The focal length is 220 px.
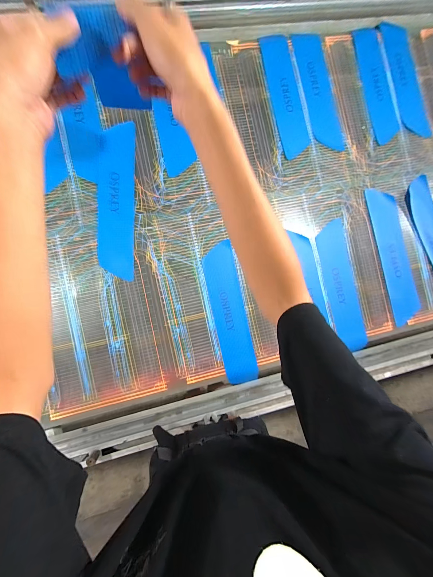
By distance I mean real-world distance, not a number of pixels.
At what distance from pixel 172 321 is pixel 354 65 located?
114.2 centimetres

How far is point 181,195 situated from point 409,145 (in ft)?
2.886

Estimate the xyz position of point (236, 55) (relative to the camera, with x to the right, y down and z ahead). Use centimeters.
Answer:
(6.8, -80.4, 74.9)

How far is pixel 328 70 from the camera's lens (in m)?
0.795

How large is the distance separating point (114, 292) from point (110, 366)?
221 millimetres

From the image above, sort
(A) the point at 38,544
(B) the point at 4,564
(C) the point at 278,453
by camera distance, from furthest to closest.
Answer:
(C) the point at 278,453
(A) the point at 38,544
(B) the point at 4,564

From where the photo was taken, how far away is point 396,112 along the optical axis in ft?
2.699

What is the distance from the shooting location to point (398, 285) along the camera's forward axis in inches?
31.50

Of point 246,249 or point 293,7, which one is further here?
point 293,7

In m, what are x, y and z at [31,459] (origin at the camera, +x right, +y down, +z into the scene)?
(-0.157, 0.145, 0.184)

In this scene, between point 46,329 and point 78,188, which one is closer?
point 46,329

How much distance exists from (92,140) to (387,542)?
97.8cm

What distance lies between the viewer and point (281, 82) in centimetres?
75.7

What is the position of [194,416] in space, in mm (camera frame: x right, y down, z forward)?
(-67, 391, 663)

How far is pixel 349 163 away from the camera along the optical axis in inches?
30.81

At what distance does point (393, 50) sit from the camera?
2.701 feet

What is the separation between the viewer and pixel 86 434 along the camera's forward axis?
2.099ft

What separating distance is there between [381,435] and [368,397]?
2.9 cm

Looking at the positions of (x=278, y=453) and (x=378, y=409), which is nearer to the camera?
(x=378, y=409)

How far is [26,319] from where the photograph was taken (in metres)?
0.209

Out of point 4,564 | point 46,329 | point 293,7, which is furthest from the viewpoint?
point 293,7

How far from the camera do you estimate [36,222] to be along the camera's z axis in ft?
0.714

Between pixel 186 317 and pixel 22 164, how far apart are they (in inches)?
20.90
